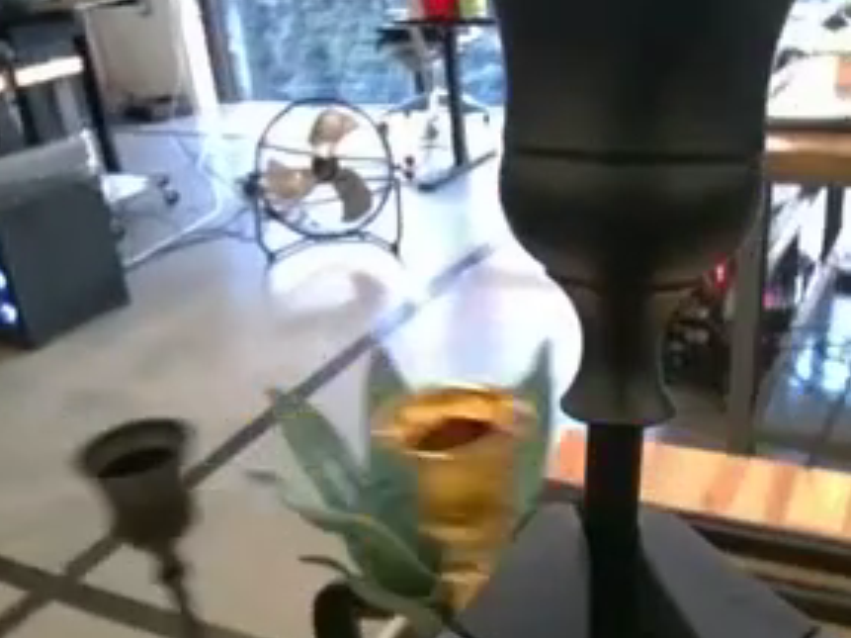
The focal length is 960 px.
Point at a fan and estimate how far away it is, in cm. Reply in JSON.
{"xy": [324, 185], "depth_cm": 424.4}
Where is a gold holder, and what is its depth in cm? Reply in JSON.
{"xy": [458, 428], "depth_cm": 23.0}
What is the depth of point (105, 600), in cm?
219.9
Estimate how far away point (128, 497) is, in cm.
26.4
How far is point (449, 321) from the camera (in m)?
3.447
